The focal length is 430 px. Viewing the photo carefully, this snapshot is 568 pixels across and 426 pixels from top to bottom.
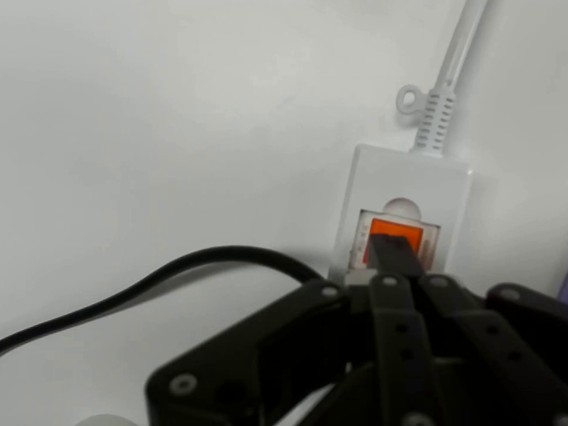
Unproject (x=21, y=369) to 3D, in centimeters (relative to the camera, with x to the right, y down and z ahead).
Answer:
(-15.5, 9.3, 26.8)

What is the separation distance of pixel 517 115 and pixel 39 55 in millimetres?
249

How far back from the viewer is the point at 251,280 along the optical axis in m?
0.232

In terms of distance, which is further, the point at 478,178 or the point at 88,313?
the point at 88,313

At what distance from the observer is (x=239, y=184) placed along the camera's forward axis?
228 mm

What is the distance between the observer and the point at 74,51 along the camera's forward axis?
24.1 centimetres

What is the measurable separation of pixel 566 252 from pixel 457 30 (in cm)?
11.5

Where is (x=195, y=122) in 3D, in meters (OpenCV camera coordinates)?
(-0.046, -0.047, 0.230)

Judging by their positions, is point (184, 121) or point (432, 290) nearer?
point (432, 290)

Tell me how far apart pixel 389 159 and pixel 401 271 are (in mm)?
60

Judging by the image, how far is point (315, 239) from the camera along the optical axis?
222 millimetres

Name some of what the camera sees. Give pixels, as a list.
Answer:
- white cable [464,35]

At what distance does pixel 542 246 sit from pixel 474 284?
36 millimetres

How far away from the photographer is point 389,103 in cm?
20.8

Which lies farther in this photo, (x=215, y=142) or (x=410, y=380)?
(x=215, y=142)

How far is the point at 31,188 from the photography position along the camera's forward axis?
0.254 metres

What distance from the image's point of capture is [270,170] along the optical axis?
0.223 meters

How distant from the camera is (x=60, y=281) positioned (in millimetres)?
256
